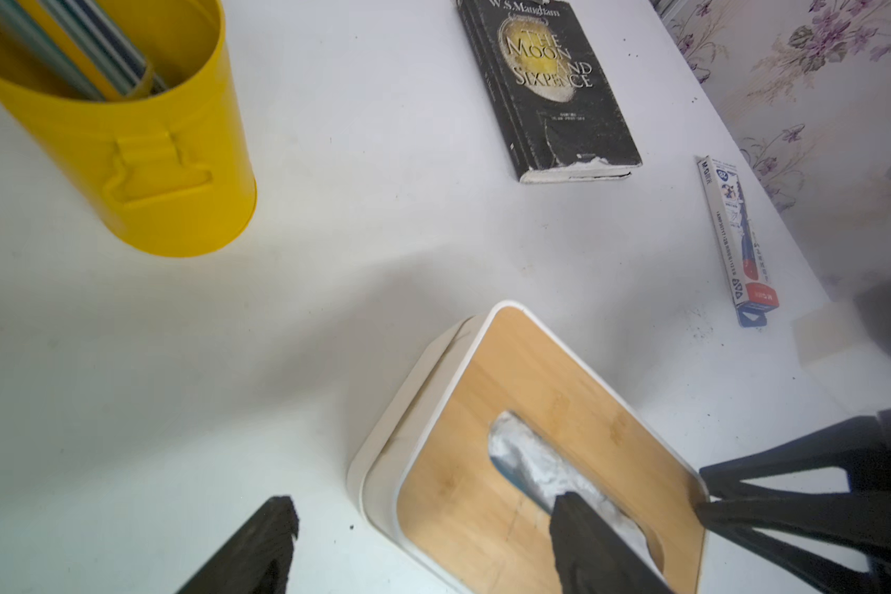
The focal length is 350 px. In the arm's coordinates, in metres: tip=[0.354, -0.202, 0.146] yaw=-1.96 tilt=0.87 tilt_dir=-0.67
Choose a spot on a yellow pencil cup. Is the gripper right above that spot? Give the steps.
Yellow pencil cup: pixel (155, 160)
Spot straight below the gripper: (385, 491)
Gap right in the image ≈ -0.104 m
Gap up in the image ≈ 0.122 m
Image right, in the arm's axes = (cos(yaw), sin(yaw)) = (cos(-1.96), sin(-1.96)) = (-0.379, -0.925)
Image up, in the arm's axes = (-sin(yaw), cos(yaw)) = (0.925, -0.379)
Move = gap right · image right + gap up · image up = -0.104 · (-0.379, -0.925) + 0.122 · (0.925, -0.379) = (0.152, 0.050) m
Goal = tip + move = (0.354, -0.202) + (0.152, 0.050) = (0.506, -0.152) m
Distance to move = √(0.152² + 0.050²) = 0.160 m
Lined up (within 0.02 m)? 0.160 ≥ 0.02, so no
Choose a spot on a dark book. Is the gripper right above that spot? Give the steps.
Dark book: pixel (564, 127)
Spot straight below the gripper: (385, 491)
Gap right in the image ≈ 0.183 m
Gap up in the image ≈ 0.299 m
Image right, in the arm's axes = (cos(yaw), sin(yaw)) = (cos(-1.96), sin(-1.96)) = (-0.379, -0.925)
Image up, in the arm's axes = (-sin(yaw), cos(yaw)) = (0.925, -0.379)
Move = gap right · image right + gap up · image up = 0.183 · (-0.379, -0.925) + 0.299 · (0.925, -0.379) = (0.207, -0.283) m
Goal = tip + move = (0.354, -0.202) + (0.207, -0.283) = (0.561, -0.485) m
Distance to move = √(0.207² + (-0.283)²) = 0.351 m
Lined up (within 0.02 m)? 0.351 ≥ 0.02, so no
